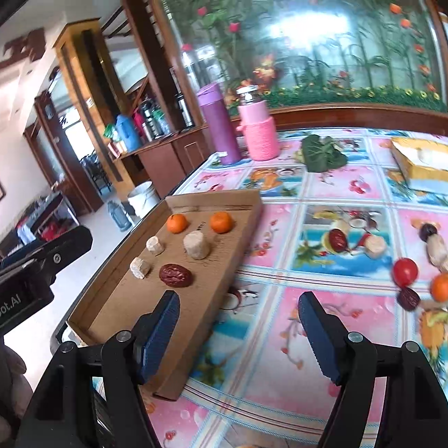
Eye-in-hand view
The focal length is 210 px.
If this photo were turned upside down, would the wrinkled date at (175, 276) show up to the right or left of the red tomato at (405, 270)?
right
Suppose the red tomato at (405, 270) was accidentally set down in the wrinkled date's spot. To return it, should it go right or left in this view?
right
